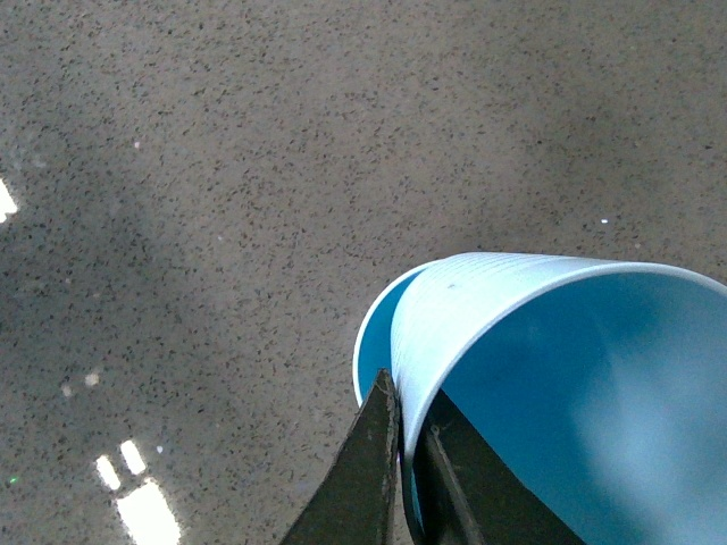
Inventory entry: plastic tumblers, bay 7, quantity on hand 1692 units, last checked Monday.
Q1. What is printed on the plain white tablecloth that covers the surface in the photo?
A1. There's no tablecloth; the surface is bare and speckled.

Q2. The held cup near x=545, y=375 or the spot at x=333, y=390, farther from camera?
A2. The spot at x=333, y=390 is farther.

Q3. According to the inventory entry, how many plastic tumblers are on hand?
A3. 1692 units

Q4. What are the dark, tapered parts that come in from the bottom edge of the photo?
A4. They are the fingers of a gripper.

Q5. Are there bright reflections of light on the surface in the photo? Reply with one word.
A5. Yes

